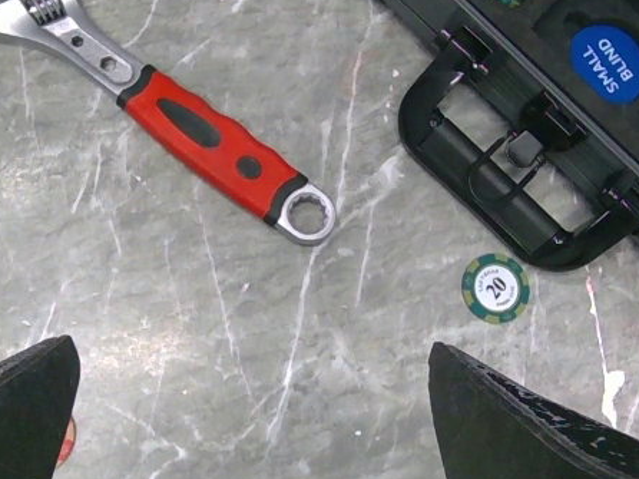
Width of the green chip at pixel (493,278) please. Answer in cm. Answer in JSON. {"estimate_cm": 4.0}
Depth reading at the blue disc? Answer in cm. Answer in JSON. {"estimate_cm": 34.4}
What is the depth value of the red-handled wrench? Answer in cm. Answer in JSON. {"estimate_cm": 33.1}
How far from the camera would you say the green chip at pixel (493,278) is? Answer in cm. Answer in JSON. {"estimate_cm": 35.3}
